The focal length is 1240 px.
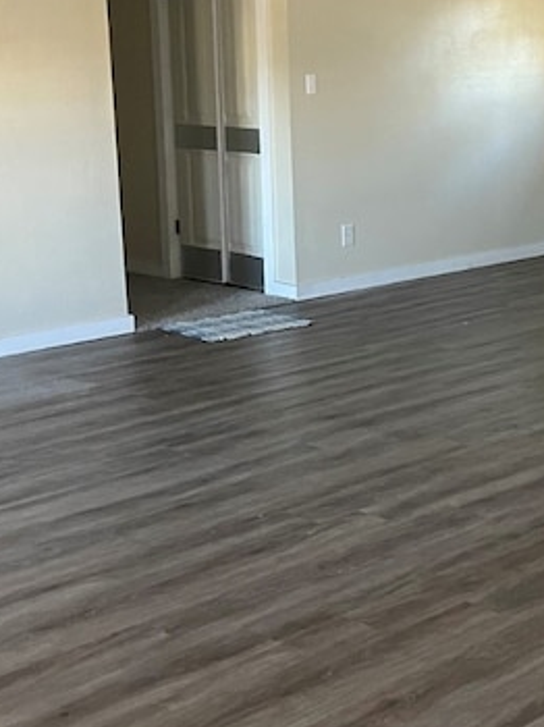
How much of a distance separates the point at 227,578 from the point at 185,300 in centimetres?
410

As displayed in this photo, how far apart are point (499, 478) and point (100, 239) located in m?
3.06

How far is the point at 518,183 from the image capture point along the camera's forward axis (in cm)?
871

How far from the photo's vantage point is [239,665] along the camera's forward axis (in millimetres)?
3184

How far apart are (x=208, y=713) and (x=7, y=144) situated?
3.94 metres

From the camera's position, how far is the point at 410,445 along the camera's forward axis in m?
4.79

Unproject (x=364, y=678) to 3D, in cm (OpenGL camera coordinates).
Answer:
(23, -78, -308)

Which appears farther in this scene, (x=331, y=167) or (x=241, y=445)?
(x=331, y=167)

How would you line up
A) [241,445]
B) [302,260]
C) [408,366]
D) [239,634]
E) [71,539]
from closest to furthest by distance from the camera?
[239,634] < [71,539] < [241,445] < [408,366] < [302,260]

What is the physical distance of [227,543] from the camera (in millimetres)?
3954

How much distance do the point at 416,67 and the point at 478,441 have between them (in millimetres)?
3789

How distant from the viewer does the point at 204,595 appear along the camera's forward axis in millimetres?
3601

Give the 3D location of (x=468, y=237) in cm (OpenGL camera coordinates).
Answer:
(136, 87, -848)

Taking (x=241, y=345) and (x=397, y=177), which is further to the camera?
(x=397, y=177)

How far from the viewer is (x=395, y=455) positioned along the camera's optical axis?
4.68 metres

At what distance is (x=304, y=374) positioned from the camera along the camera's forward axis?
586 cm

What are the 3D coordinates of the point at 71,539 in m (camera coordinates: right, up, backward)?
(-0.63, -0.56, -4.06)

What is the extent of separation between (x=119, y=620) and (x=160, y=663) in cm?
29

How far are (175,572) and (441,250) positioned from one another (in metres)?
4.99

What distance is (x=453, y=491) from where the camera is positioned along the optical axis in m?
4.29

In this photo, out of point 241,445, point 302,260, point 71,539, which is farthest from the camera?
point 302,260

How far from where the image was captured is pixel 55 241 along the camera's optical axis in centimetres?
652

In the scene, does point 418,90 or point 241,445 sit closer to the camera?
point 241,445
